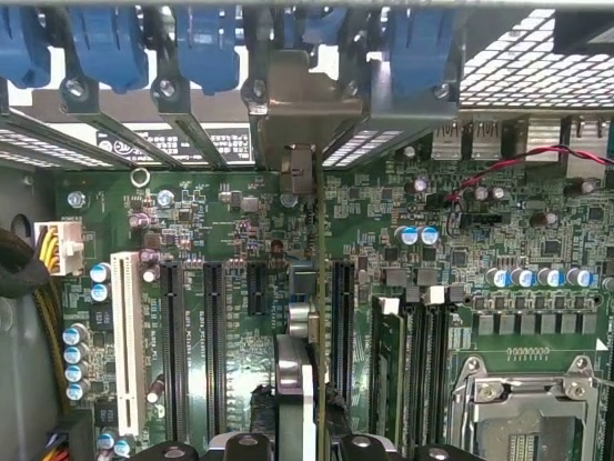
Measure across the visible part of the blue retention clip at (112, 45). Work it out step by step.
Physical span ≈ 1.2 cm
Edges: (78, 53), (142, 39)
Span in the image = √((142 - 78)² + (53 - 39)²) = 66 px
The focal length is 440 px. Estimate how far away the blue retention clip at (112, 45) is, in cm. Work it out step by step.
Distance from the camera = focal length · physical span / span in the image = 440 · 1.2 / 66 = 8.0 cm
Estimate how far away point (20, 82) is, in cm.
9.0
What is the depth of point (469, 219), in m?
0.197
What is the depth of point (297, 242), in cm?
20.9
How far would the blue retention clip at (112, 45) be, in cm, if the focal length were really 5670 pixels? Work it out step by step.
Distance from the camera = focal length · physical span / span in the image = 5670 · 1.2 / 66 = 103.1 cm
